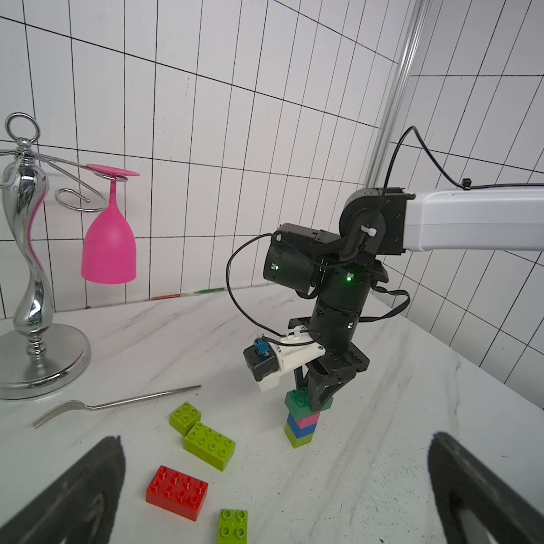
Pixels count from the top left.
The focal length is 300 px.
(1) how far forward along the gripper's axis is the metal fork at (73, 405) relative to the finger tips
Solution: 24.2 centimetres.
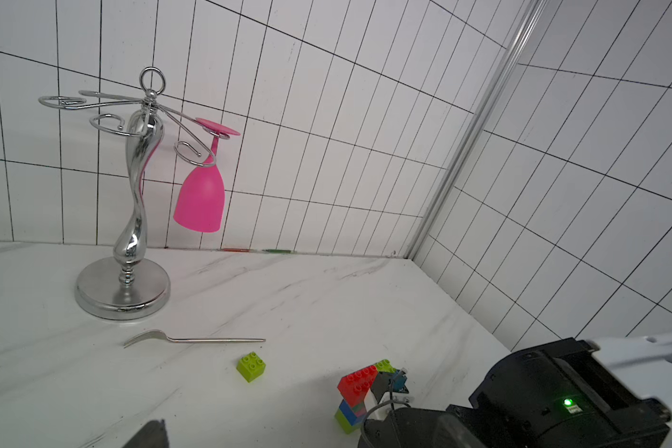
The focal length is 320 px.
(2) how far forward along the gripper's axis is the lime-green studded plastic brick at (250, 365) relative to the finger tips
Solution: 29.8 centimetres.
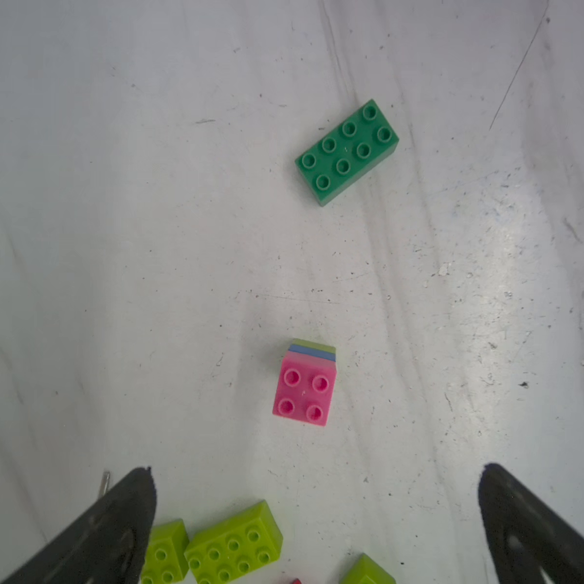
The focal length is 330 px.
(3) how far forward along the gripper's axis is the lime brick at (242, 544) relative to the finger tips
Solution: 6.7 centimetres.
